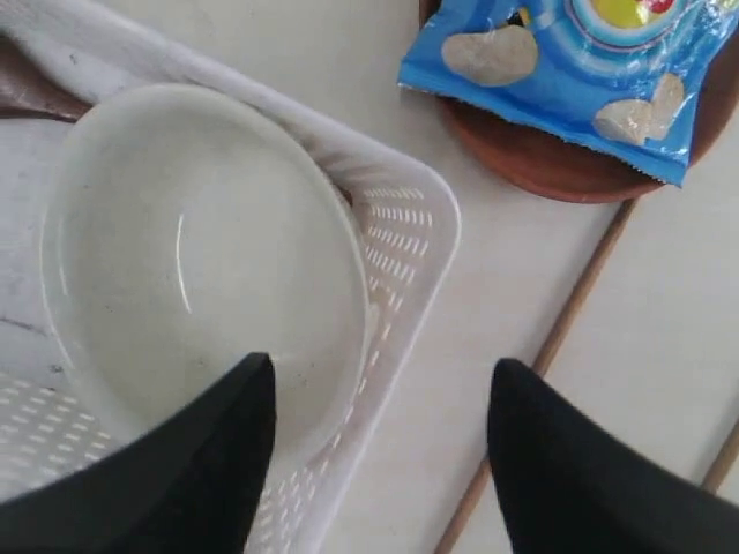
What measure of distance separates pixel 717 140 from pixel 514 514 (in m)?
0.241

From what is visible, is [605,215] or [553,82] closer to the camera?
[553,82]

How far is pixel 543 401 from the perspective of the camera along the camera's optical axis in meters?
0.096

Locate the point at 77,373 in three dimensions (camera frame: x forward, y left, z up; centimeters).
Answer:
(21.7, 11.0, -4.5)

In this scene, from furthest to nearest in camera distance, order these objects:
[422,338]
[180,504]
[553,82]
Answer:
[422,338]
[553,82]
[180,504]

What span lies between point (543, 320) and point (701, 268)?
0.083 meters

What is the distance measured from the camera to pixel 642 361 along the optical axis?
0.931ft

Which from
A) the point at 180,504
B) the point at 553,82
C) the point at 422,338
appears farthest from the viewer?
the point at 422,338

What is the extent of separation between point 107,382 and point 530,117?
194 millimetres

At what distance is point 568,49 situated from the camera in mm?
210

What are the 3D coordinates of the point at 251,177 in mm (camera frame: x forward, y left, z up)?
(231, 48, 31)

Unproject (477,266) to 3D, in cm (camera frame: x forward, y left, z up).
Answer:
(26.3, -5.0, -0.5)

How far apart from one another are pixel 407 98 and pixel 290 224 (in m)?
0.074

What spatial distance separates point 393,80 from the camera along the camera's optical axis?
0.244 metres

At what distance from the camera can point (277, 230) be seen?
23.9 centimetres

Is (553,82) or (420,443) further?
(420,443)

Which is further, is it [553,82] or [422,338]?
[422,338]

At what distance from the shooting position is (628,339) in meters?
0.281

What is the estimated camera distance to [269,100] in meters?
0.154

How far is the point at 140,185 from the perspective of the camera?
21.7 cm

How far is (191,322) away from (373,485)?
0.117 m

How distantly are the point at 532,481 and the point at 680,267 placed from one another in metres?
0.227

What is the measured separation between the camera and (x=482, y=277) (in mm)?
264
